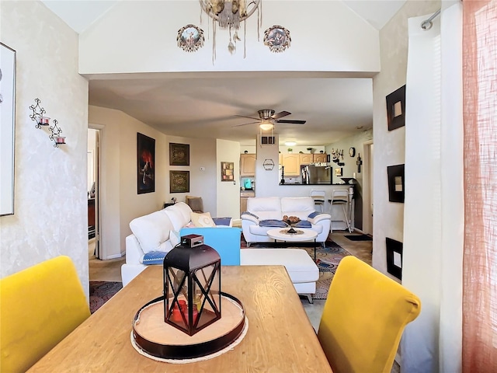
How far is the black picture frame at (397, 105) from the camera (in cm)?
178.7
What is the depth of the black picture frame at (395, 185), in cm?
181.6
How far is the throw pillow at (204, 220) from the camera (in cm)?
374.0
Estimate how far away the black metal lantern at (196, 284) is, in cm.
87.9
